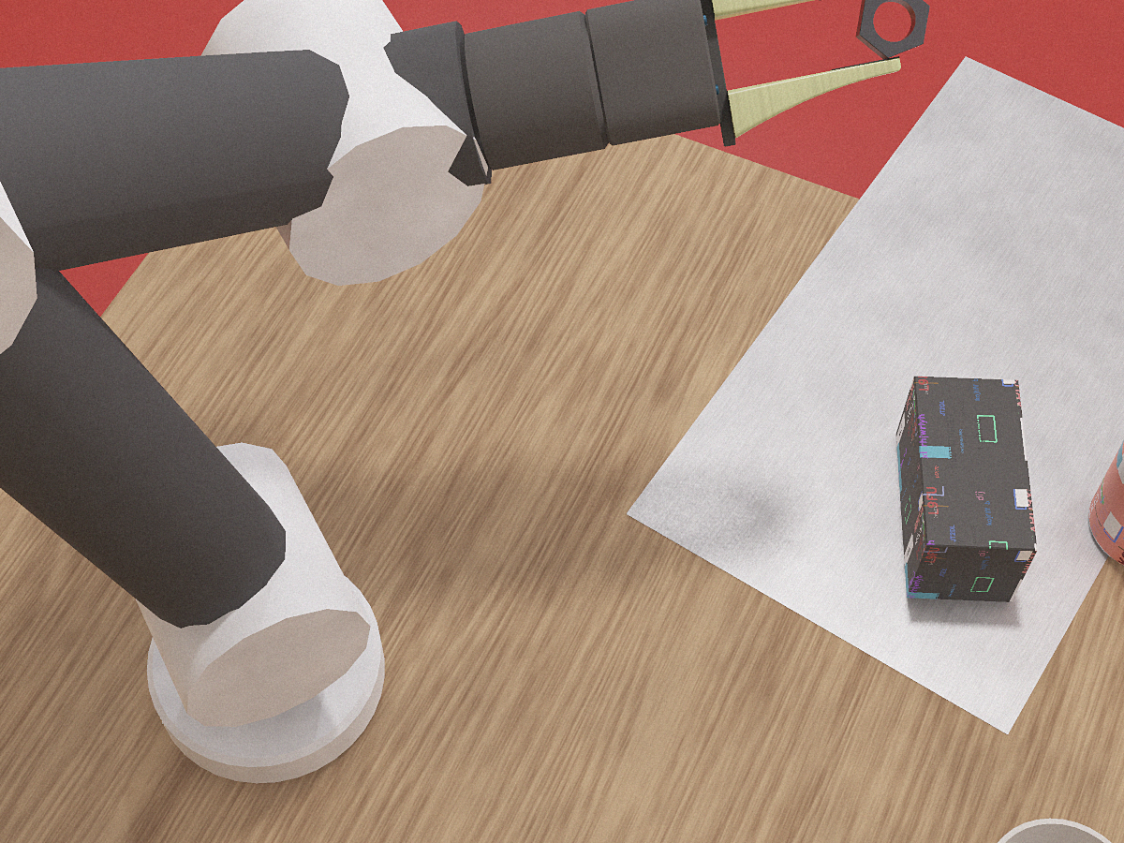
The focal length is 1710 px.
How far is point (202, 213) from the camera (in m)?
0.742
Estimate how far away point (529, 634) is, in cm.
109.4
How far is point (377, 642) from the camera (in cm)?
105.6
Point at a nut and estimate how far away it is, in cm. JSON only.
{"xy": [883, 46], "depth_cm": 85.1}
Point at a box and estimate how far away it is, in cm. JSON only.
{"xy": [965, 490], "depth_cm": 106.6}
